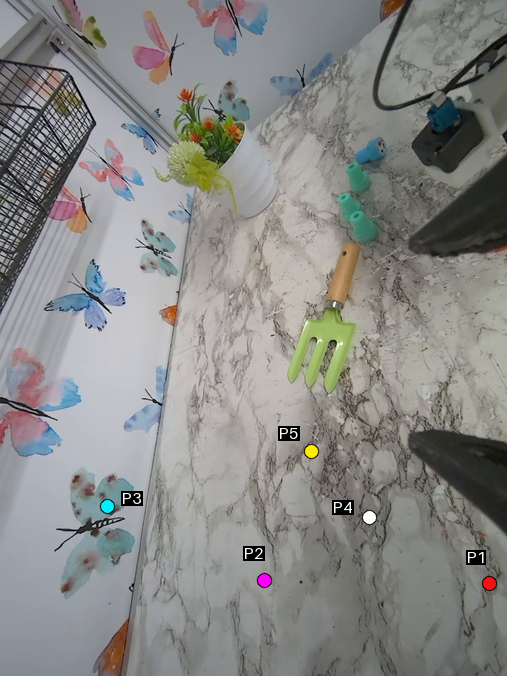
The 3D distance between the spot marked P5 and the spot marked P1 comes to 16.3 centimetres.
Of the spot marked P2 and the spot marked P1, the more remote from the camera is the spot marked P2.
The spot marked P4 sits 25.9 centimetres from the camera.
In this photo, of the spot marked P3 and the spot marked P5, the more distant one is the spot marked P3.
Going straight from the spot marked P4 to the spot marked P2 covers 13.0 centimetres.
